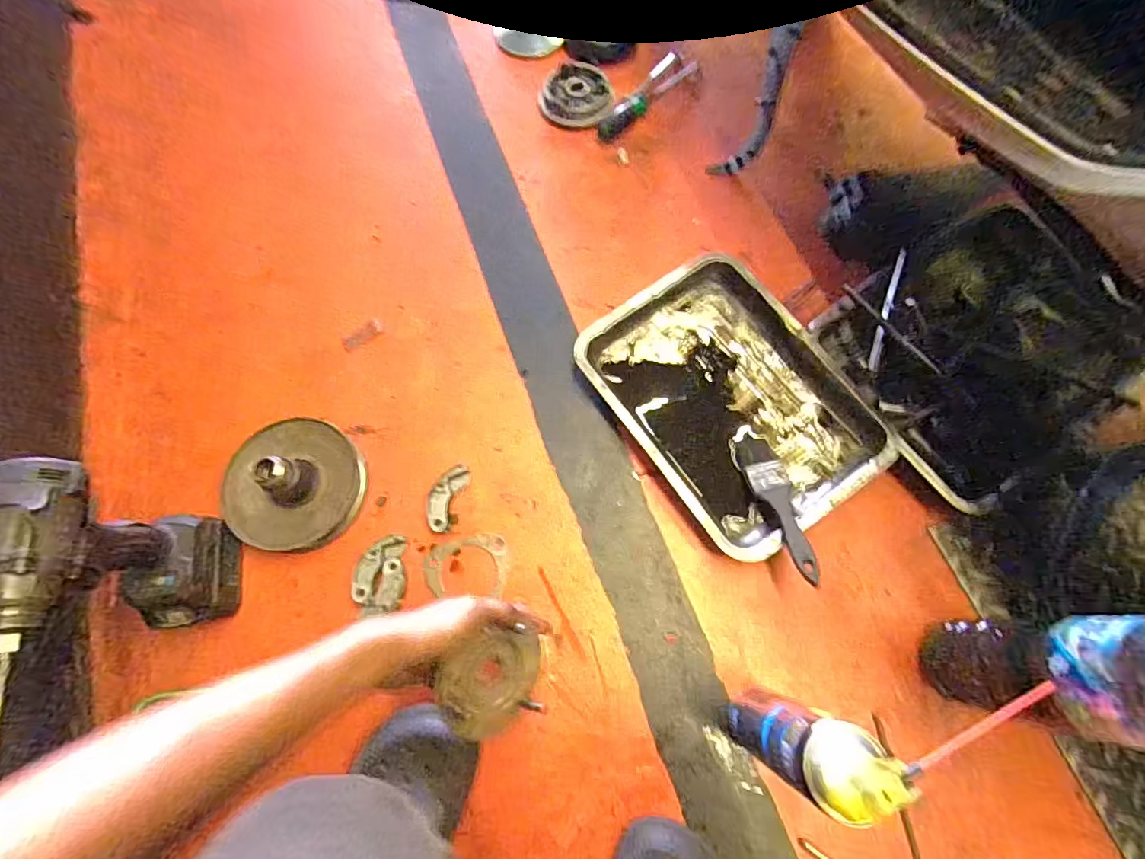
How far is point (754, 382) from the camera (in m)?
0.61
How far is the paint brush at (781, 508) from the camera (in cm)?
58.7
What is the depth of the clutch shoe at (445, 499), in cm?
62.6
